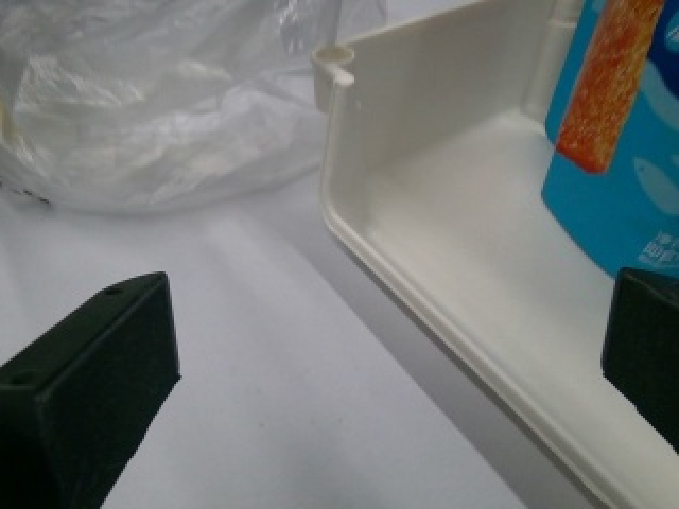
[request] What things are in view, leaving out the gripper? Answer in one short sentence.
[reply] There is a clear plastic bag, a white tray or bin, and a blue package with an orange-brown food picture on it.
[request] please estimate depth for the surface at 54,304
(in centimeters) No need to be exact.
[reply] 21 cm
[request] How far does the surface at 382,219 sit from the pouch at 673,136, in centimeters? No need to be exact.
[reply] 13 cm
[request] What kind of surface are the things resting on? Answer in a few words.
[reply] A plain white surface
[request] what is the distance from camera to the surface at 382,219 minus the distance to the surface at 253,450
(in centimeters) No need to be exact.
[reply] 8 cm
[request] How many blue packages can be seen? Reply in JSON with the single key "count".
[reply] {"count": 1}
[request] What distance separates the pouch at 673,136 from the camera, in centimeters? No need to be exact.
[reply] 17 cm
